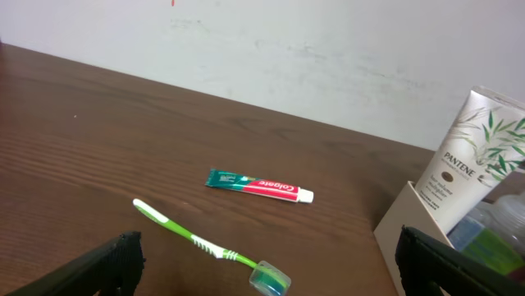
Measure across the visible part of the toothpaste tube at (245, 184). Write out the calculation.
Actual size ≈ 14.6 cm
Edge pixels: (208, 177), (312, 198)
Size in pixels = √((312 − 208)² + (198 − 177)²) = 106 px
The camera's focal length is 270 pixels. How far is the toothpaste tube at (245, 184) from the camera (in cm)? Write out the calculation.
Distance = focal length × actual size / size in pixels = 270 × 14.6 / 106 = 37.2 cm
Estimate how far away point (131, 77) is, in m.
0.59
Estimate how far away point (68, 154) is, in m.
0.35
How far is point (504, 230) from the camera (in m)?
0.26
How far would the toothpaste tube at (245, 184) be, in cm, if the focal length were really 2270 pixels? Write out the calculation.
Distance = focal length × actual size / size in pixels = 2270 × 14.6 / 106 = 312.7 cm
